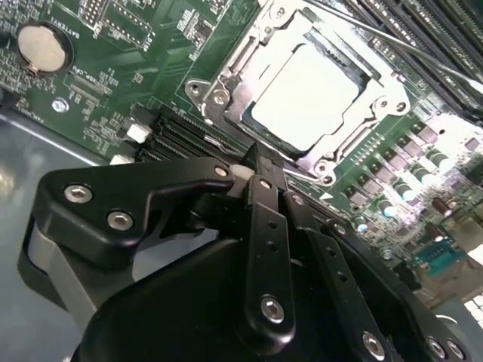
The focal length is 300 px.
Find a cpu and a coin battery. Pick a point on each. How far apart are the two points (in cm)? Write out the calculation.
Cpu: pixel (305, 95), depth ≈ 14.9 cm
Coin battery: pixel (41, 46), depth ≈ 13.5 cm
Gap across the image ≈ 12.4 cm
Depth gap = 14.9 - 13.5 = 1.4 cm
Straight-line distance = √(gap across the image² + depth gap²) = √(12.4² + 1.4²) = 12.5 cm
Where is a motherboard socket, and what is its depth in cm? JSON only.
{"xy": [226, 83], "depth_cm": 14.7}
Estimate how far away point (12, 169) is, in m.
0.141
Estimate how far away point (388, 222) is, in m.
0.205
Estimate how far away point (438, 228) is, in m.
0.208
